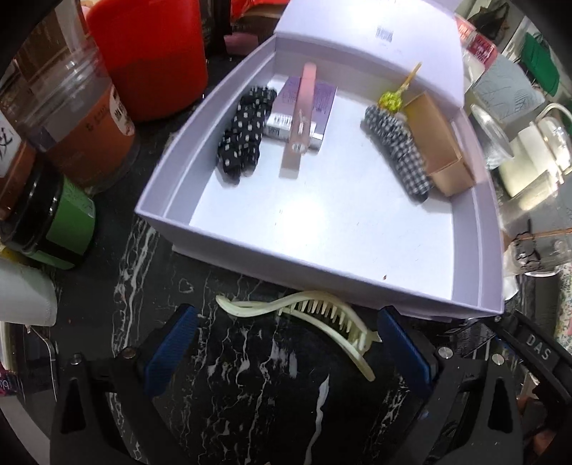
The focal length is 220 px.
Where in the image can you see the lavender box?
[229, 250]

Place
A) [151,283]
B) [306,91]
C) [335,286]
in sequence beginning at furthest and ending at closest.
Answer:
[306,91]
[151,283]
[335,286]

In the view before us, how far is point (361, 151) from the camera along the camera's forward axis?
170 millimetres

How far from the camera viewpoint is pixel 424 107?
0.496 feet

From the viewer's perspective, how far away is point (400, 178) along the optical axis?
16.7 centimetres

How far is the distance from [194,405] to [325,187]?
17.8cm

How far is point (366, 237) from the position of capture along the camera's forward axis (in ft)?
0.48

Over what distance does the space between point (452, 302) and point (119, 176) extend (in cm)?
24.8

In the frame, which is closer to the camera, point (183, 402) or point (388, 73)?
point (183, 402)

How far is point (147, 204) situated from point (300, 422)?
0.16 metres

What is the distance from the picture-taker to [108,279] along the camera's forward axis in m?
0.12

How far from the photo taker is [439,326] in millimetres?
134

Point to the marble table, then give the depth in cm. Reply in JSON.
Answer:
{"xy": [250, 393], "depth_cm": 11.2}

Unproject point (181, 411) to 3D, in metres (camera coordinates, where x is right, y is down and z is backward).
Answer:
(-0.069, 0.113, -0.102)

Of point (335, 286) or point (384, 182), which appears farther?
point (384, 182)

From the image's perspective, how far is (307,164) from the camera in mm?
160

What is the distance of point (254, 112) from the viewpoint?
141 millimetres

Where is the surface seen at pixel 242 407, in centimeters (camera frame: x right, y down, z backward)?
(-2.7, 10.5, -10.9)

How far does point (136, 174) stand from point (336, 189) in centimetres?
16.5
